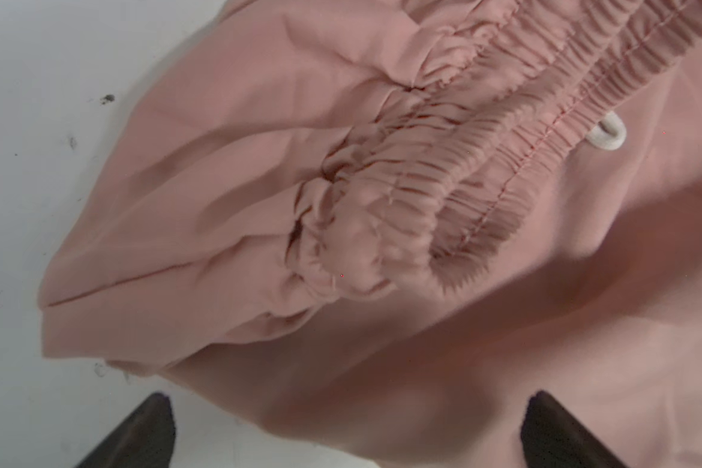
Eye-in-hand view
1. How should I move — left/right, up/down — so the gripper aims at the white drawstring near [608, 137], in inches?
3.5 in to the right; 1.6 in up
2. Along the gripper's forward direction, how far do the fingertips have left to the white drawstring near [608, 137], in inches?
2.4 in
